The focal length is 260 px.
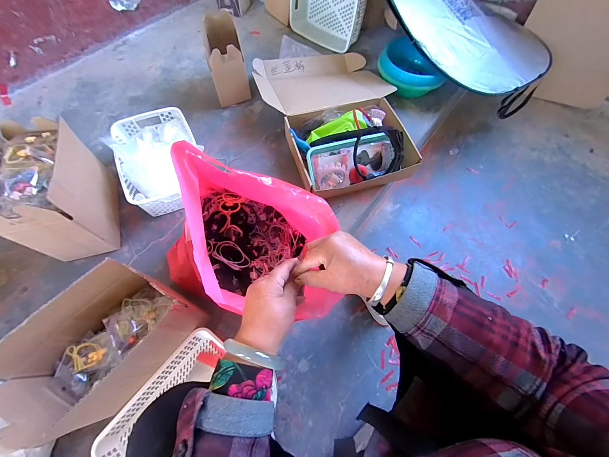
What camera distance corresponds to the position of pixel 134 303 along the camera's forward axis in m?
0.512

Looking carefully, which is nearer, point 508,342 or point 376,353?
point 508,342

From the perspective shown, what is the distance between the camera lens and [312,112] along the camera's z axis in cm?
78.6

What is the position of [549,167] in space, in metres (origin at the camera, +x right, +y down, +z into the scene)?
(1.025, -0.254, 1.089)

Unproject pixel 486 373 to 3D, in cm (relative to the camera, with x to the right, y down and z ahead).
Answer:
(18.8, 14.9, 26.8)

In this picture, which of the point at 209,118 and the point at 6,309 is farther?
the point at 209,118

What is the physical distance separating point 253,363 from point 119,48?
51.75 inches

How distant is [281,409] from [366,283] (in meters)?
0.585

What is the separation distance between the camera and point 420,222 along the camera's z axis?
37.49 inches

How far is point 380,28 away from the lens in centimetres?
118.4

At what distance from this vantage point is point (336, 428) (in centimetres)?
67.0

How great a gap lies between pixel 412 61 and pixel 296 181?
65.6cm

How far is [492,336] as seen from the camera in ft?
0.885

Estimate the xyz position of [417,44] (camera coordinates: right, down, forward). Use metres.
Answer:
(0.365, -0.597, 0.843)

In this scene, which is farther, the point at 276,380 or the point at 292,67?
the point at 292,67

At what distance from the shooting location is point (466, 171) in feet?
3.488

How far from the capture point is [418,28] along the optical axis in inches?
34.61

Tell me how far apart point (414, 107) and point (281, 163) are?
0.554 metres

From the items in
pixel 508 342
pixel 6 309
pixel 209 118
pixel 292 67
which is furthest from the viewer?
pixel 292 67

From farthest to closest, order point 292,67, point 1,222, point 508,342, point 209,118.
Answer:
point 292,67, point 209,118, point 1,222, point 508,342

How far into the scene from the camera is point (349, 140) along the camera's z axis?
703 millimetres

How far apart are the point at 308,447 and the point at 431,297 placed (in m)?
0.619

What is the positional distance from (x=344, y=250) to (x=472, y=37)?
1104 mm
